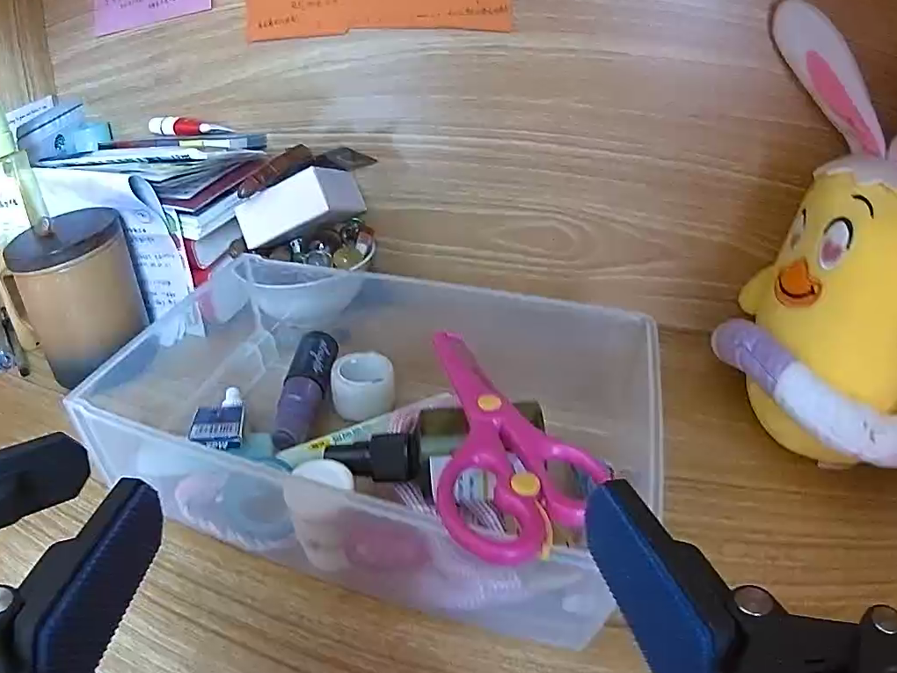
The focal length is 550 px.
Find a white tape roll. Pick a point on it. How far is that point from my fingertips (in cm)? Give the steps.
Where the fingertips would meet: at (375, 491), depth ≈ 12.9 cm
White tape roll: at (363, 376), depth ≈ 32.9 cm
Forward = object depth - fingertip depth = 32.9 - 12.9 = 20.0 cm
Right of the fingertips ≈ -0.6 cm
Down from the fingertips ≈ -1.5 cm
Straight-line distance = sqrt(forward^2 + right^2 + down^2) = sqrt(20.0^2 + (-0.6)^2 + (-1.5)^2) = 20.1 cm
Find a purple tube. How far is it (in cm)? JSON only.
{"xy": [304, 388], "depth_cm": 31.0}
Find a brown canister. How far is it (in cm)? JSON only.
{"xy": [70, 281], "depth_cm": 31.3}
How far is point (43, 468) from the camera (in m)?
0.116
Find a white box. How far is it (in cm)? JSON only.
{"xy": [309, 198], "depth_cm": 36.0}
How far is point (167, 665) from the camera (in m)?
0.195
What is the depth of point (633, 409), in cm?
24.6
